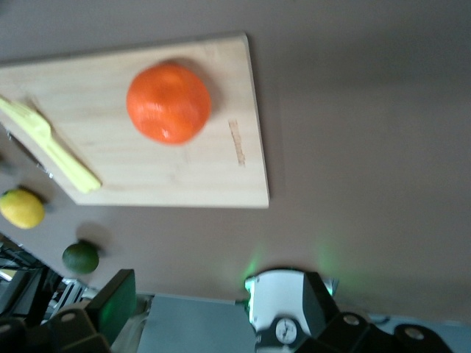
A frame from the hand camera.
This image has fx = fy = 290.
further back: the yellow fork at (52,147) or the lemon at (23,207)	The lemon.
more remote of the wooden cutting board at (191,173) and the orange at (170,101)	The wooden cutting board.
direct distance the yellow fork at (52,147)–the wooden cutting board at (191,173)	18 cm.
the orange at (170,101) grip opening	7 cm.
